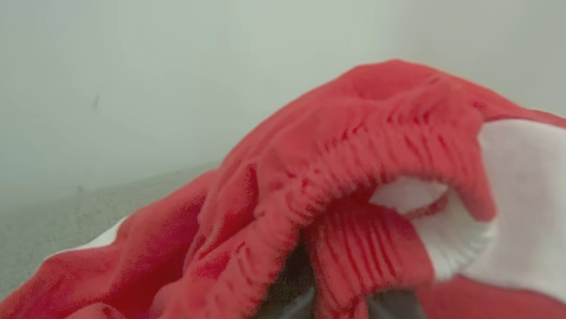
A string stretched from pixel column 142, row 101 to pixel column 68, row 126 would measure 70 mm.
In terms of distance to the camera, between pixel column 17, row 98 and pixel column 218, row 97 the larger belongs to pixel column 218, row 97.
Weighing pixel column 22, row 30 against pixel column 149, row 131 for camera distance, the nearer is pixel column 22, row 30.
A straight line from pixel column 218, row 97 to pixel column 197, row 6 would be 96 mm long.
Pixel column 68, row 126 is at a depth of 418 mm.
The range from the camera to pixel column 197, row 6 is 435 mm.
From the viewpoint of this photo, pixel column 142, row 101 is 446 mm away.
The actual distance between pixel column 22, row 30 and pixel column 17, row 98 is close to 57 mm.
